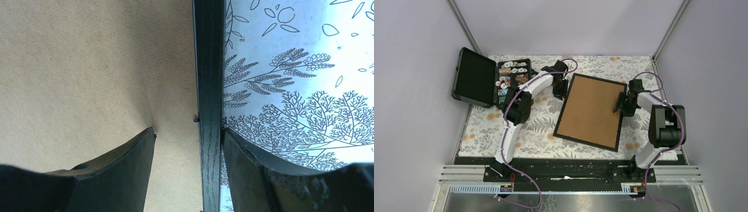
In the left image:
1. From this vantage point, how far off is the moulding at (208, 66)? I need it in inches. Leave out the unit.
4.7
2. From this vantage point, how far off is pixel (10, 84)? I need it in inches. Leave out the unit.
6.7
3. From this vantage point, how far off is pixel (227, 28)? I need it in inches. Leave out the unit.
4.4
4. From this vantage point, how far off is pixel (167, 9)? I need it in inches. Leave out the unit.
4.3
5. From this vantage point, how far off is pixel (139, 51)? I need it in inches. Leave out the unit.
4.9
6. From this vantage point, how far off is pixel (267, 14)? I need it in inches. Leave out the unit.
4.0
